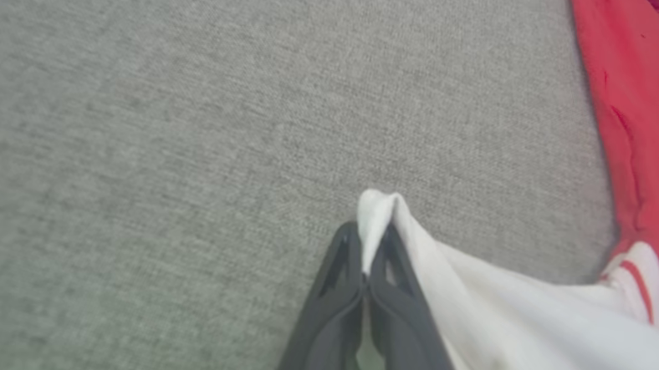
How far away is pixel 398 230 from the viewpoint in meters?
0.093

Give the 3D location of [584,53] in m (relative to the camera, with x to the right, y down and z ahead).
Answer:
(0.117, -0.061, 0.177)

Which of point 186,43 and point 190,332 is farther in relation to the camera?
point 186,43

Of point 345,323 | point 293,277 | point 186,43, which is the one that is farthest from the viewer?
point 186,43

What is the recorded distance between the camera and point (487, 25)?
0.173 meters

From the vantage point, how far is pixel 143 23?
0.130 meters

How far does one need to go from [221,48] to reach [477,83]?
0.089m

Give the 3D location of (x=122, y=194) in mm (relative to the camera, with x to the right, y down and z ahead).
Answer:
(-48, 2, 100)

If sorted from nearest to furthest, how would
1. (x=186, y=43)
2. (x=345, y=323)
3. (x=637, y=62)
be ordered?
(x=345, y=323) < (x=186, y=43) < (x=637, y=62)

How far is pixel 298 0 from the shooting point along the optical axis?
152 millimetres

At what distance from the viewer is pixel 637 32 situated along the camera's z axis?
201mm

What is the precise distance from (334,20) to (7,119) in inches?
3.94

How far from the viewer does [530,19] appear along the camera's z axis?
0.611 feet

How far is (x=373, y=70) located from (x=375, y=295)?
0.086 metres

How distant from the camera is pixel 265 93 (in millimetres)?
124

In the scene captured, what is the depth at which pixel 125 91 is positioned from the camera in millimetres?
115

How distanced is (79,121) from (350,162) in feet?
0.224

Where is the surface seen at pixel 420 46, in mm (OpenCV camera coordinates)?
(34, -52, 152)

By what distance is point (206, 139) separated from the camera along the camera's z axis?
0.111m

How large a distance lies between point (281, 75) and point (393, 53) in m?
0.044

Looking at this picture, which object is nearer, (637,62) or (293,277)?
(293,277)

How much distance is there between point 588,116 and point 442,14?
7.3cm

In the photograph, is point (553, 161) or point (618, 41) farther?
point (618, 41)
